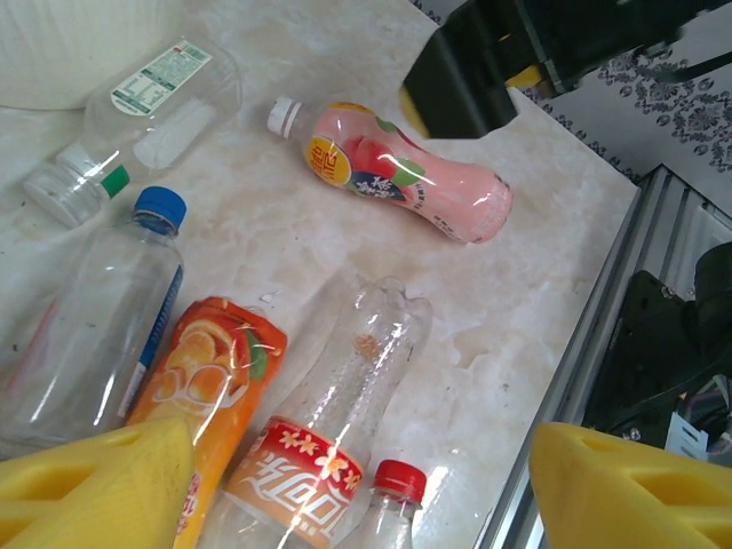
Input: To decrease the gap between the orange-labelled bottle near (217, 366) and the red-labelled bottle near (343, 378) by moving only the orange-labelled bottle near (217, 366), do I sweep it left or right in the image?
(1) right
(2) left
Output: (1)
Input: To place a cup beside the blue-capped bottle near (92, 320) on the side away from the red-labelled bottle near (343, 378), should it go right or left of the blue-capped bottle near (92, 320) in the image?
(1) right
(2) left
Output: (2)
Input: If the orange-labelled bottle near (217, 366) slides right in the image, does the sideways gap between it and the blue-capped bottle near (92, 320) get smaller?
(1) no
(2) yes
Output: (1)
